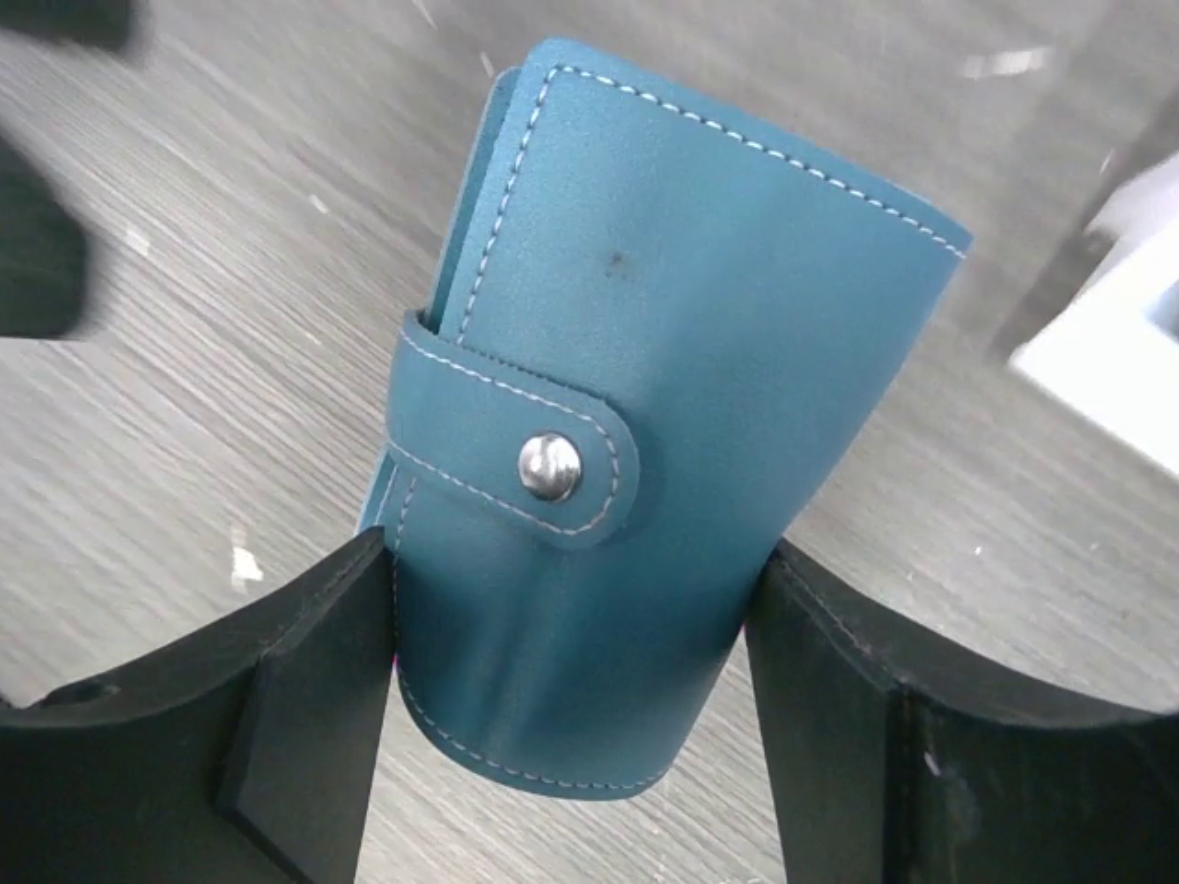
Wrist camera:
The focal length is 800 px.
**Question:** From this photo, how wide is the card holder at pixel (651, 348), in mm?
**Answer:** 64 millimetres.

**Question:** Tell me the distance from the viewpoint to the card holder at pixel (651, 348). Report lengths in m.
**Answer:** 0.106 metres.

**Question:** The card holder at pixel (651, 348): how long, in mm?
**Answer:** 103 millimetres.

